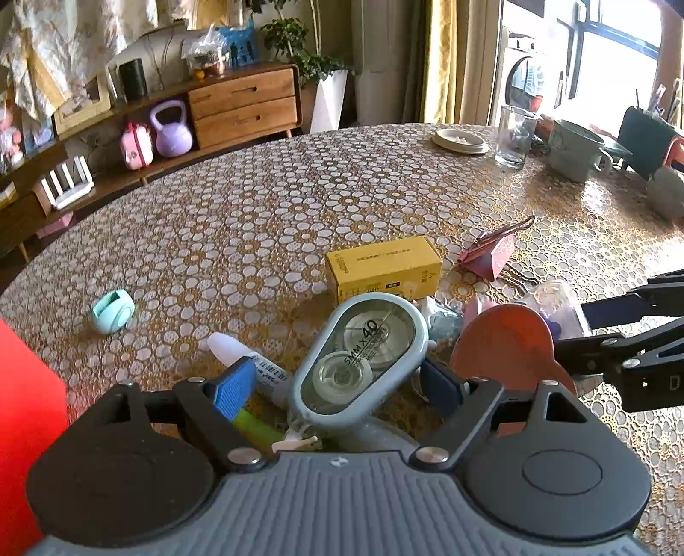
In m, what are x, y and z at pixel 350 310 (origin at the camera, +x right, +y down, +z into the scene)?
(0.005, 0.012, 0.158)

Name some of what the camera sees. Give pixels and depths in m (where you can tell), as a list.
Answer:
- yellow cardboard box (383, 267): 0.191 m
- round table (299, 205): 0.301 m
- white glue stick (244, 349)
- green pen (252, 424): 0.141 m
- small mint tape roller (112, 311): 0.189 m
- correction tape dispenser (364, 359): 0.141 m

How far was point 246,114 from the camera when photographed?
1285mm

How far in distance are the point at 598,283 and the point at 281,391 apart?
276 mm

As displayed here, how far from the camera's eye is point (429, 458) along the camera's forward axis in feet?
0.185

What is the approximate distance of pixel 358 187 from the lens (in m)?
0.323

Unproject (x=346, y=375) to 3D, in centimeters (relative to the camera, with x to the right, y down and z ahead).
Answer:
(0.3, 4.0, 13.8)

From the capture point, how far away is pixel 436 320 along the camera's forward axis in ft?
0.569

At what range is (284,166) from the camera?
14.45 inches

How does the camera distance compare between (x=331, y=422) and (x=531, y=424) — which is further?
(x=331, y=422)

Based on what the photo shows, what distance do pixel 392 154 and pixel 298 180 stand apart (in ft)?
0.437

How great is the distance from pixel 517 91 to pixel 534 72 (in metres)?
0.281

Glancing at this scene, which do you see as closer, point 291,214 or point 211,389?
point 211,389

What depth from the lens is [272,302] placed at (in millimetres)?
217

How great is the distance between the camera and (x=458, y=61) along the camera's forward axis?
127.0 centimetres

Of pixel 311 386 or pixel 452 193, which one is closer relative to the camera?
pixel 311 386

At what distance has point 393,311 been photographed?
0.152m

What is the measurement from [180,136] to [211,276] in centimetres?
130.3
